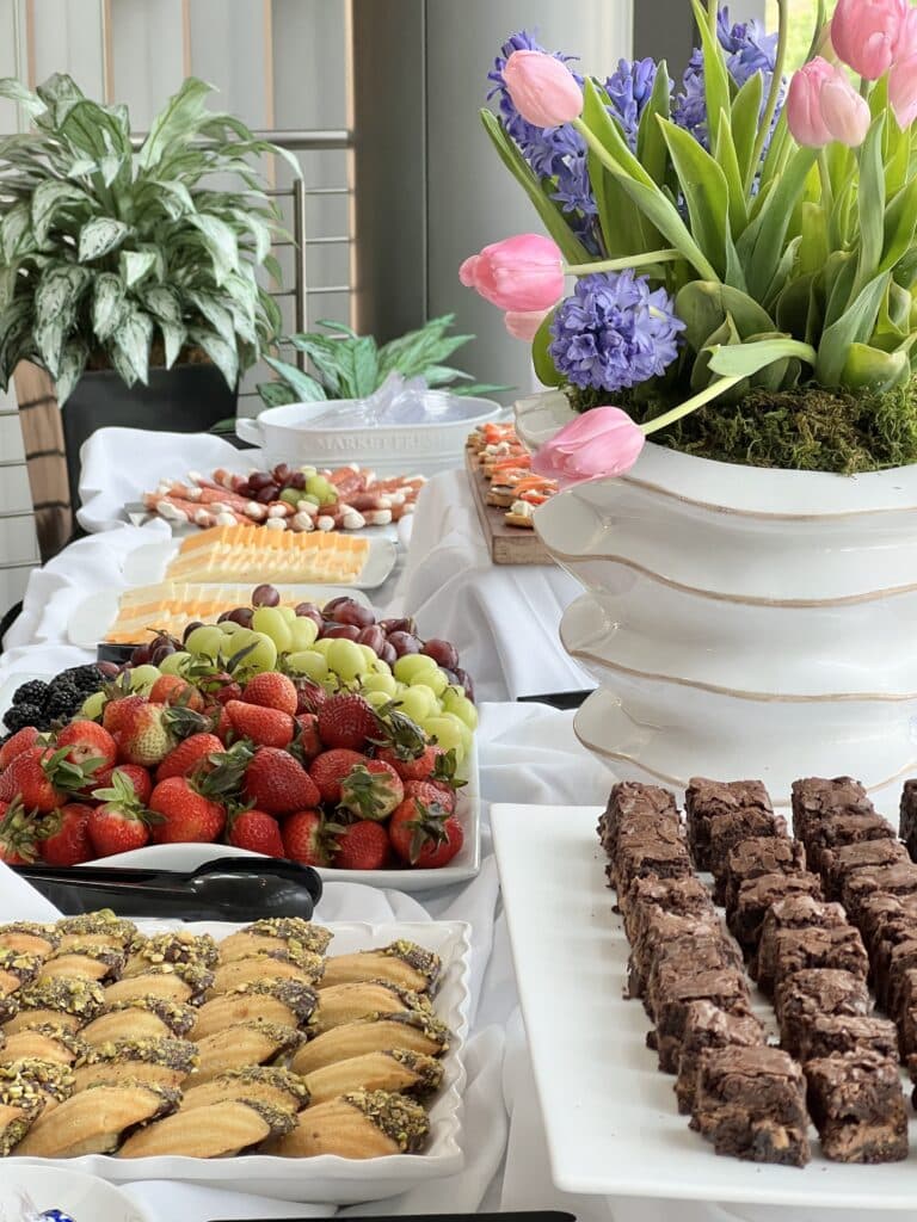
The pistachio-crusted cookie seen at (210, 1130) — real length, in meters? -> 0.081 meters
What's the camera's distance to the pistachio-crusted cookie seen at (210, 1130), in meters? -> 1.080 meters
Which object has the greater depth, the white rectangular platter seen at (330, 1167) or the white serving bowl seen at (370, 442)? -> the white serving bowl
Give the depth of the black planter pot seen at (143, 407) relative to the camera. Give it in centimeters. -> 348.6 centimeters
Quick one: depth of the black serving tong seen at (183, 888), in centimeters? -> 132.9 centimeters
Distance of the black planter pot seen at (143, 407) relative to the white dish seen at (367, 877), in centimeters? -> 216.6 centimeters
